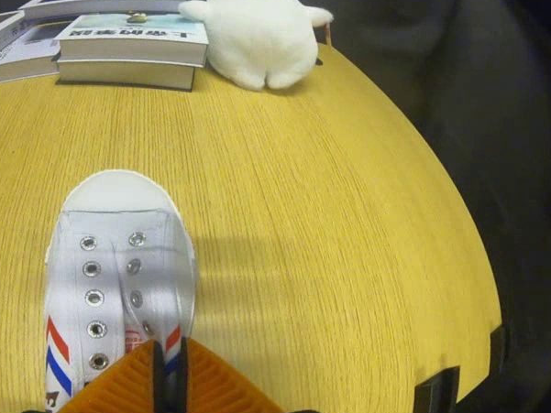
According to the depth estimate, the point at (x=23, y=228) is 16.3 centimeters from the camera.
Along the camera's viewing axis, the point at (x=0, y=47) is 23.0 centimeters out.
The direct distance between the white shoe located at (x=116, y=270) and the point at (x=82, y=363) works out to 5.8 centimeters.
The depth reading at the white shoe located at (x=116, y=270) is 13.3 centimeters.
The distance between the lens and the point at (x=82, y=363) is 9.9 centimeters.
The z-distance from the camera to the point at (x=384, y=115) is 44.5 centimeters.
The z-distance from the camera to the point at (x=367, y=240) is 27.2 centimeters.
